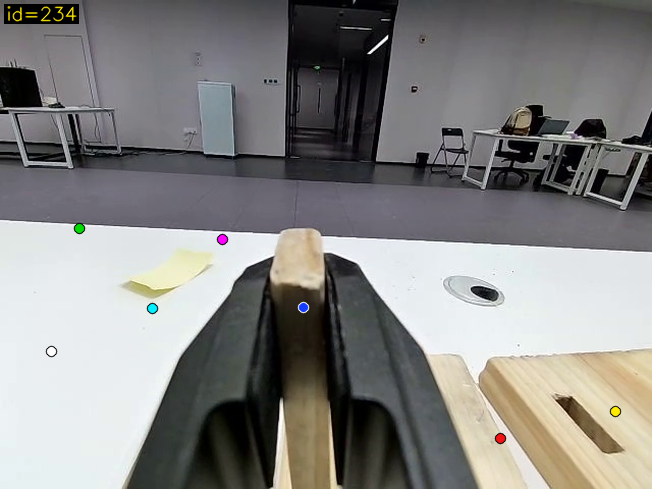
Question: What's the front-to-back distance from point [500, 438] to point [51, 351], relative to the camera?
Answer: 69 millimetres.

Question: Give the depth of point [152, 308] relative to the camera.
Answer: 252 millimetres.

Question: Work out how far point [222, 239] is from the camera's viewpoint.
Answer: 385 millimetres.

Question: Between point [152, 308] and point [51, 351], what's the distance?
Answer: 67 millimetres.

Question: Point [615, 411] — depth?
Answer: 151 millimetres.

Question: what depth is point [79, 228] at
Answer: 384 millimetres.

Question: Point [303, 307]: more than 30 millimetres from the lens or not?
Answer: Yes.

